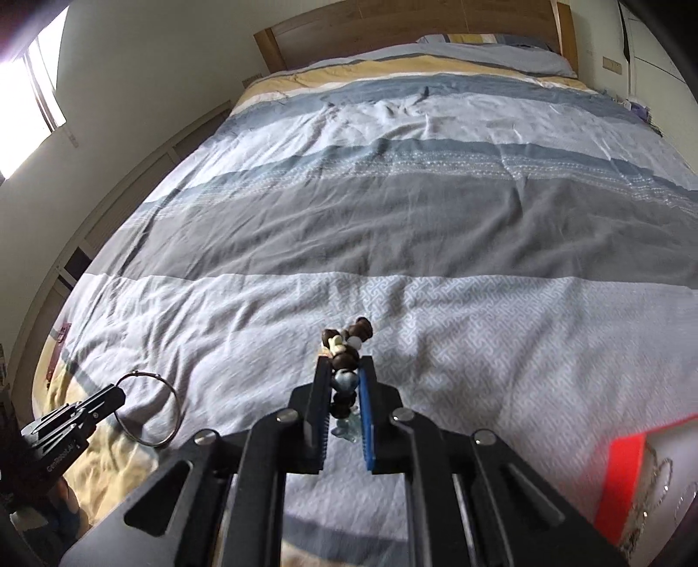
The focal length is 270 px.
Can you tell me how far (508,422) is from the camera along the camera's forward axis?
0.392 feet

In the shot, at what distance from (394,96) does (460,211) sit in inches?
21.41

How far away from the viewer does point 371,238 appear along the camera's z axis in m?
0.231

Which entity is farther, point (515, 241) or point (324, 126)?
point (324, 126)

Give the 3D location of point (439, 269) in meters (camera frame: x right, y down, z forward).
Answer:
(0.072, -0.018, 0.194)

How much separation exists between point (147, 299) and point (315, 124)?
475mm

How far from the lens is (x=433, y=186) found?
25.9 centimetres

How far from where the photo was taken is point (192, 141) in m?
1.299

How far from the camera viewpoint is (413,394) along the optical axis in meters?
0.147

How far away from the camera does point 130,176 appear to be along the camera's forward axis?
3.172ft

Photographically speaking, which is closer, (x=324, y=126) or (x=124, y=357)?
(x=124, y=357)

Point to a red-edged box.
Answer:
[619,479]

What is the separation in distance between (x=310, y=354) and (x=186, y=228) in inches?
12.98

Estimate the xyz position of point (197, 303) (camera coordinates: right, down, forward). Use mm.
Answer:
(-155, 10, 251)

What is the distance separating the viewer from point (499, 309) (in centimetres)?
16.1

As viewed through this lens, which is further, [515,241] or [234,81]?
[234,81]

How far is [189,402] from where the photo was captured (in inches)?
7.21

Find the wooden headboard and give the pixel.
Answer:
(405, 31)

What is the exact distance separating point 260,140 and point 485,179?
0.546 meters

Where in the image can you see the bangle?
[139, 373]
